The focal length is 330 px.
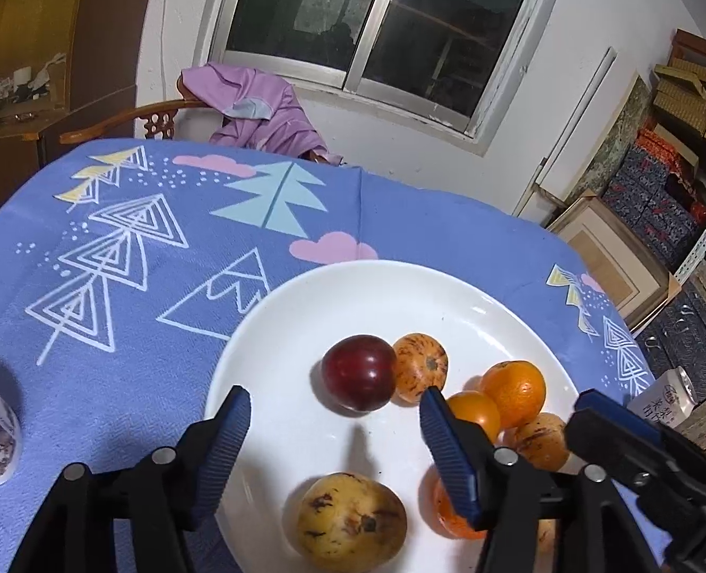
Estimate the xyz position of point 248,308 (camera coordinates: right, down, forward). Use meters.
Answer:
(-0.069, 0.014, 0.206)

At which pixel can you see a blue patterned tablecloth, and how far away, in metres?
(127, 291), 0.183 metres

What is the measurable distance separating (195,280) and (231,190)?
12.6cm

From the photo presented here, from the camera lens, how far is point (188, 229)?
242mm

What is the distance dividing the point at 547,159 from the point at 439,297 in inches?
53.69

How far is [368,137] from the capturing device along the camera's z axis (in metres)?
1.14

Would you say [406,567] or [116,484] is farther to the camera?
[406,567]

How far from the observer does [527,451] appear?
16.0 centimetres

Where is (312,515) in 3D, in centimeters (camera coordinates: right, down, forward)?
(-1.3, 8.2, 9.5)

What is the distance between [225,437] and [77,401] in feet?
0.38

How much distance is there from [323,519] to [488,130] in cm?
142.5

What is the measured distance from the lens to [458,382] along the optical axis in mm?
212

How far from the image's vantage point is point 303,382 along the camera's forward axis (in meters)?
0.17

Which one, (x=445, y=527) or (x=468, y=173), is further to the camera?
(x=468, y=173)

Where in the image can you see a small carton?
(669, 399)

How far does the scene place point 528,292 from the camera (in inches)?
14.01

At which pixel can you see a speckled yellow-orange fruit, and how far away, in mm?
(420, 368), 173 mm

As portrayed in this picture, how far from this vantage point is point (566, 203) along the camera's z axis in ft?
4.21

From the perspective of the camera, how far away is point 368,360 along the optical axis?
15.3 centimetres

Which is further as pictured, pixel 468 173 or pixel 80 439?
pixel 468 173

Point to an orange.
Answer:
(448, 513)
